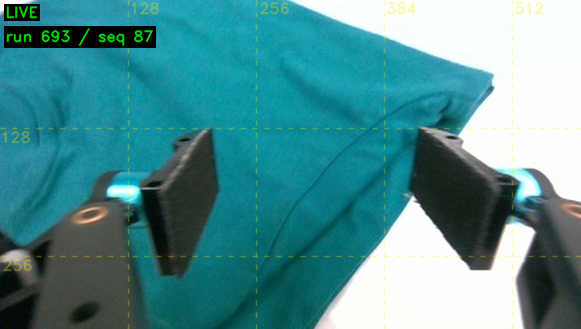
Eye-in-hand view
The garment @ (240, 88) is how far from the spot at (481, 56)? 6.2 inches
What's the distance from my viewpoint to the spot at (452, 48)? 7.9 inches
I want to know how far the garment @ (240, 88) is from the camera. 7.0 inches
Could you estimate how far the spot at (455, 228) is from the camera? 3.5 inches
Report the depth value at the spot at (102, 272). 2.1 inches
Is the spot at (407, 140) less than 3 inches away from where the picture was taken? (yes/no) no
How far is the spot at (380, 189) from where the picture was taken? 5.5 inches
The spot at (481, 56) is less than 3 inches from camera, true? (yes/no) no
